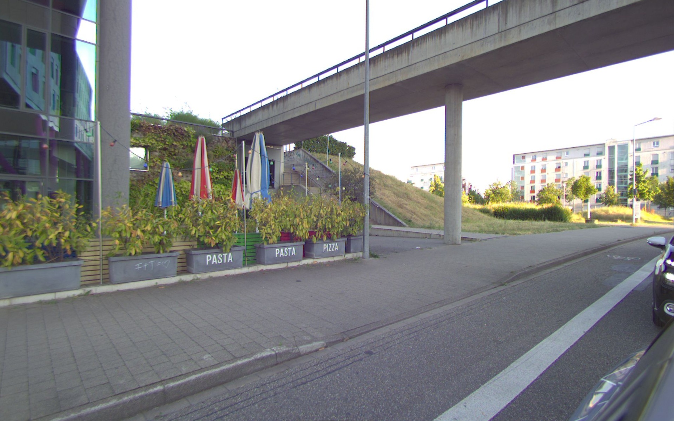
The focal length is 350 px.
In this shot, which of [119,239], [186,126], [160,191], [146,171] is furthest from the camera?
[186,126]

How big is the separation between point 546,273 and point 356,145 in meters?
25.6

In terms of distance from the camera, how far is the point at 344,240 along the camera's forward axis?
28.5 ft

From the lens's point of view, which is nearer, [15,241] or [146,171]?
[15,241]

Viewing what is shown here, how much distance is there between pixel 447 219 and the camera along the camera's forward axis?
41.0ft

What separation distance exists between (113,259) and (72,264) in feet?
1.71

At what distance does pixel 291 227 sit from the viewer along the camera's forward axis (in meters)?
7.66

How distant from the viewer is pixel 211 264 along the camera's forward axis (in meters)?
6.47

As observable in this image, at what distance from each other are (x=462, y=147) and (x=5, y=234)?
39.5ft

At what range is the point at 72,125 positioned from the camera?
12092 millimetres

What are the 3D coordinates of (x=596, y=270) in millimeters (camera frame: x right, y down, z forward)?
(6028, 1406, 7967)

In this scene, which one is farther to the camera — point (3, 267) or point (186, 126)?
point (186, 126)

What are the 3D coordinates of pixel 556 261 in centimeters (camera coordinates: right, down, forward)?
(563, 133, 875)

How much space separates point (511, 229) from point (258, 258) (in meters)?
14.9

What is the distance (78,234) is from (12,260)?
785mm

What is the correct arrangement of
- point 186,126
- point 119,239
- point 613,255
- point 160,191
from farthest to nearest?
1. point 186,126
2. point 160,191
3. point 613,255
4. point 119,239

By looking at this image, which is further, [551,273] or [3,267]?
[551,273]

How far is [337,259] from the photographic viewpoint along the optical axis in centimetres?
845

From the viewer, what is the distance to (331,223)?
8.10 meters

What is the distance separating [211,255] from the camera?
6.52m

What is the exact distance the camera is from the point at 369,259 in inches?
339

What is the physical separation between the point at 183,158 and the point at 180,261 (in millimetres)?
14296

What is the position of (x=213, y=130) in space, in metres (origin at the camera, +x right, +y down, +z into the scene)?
(-8.02, -4.91, 23.46)
